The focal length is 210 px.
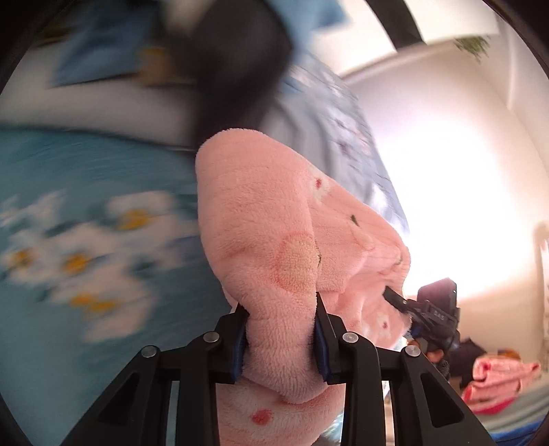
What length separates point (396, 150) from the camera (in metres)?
1.090

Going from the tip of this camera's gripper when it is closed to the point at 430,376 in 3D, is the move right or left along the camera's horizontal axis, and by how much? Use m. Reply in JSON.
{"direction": "right", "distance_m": 0.055}

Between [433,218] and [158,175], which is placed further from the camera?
[433,218]

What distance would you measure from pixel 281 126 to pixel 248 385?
1.118 feet

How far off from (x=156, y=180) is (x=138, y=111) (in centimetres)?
8.5

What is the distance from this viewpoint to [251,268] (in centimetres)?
10.1

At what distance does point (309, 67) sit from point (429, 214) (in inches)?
42.23

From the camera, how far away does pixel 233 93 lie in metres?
0.178

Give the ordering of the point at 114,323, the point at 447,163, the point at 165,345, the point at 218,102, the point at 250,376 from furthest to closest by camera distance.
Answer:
the point at 447,163, the point at 218,102, the point at 165,345, the point at 114,323, the point at 250,376

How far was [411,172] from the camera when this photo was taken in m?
1.070

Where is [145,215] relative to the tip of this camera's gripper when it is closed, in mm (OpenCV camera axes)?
(-128, -59, 44)

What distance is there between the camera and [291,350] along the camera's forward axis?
0.083m

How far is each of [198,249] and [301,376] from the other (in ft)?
0.539

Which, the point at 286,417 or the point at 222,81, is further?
the point at 222,81

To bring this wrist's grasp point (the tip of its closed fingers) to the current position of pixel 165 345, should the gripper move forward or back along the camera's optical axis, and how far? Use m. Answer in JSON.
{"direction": "forward", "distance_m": 0.023}

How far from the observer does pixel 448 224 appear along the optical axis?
988mm

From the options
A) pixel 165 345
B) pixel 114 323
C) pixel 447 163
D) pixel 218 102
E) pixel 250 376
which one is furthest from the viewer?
pixel 447 163

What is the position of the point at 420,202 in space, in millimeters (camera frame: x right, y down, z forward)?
(883, -238, 1083)

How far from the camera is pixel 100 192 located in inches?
5.70

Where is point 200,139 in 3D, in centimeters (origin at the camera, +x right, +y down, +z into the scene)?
(-8.5, -11.1, 20.3)

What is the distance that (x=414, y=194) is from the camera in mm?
1096

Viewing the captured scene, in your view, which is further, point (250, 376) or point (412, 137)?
point (412, 137)

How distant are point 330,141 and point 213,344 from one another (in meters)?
0.474

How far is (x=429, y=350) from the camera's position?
22.0 cm

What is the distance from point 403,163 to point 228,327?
138.7cm

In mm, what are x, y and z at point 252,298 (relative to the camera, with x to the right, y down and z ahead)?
(-12, 26, 94)

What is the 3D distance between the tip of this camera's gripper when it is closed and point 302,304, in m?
0.038
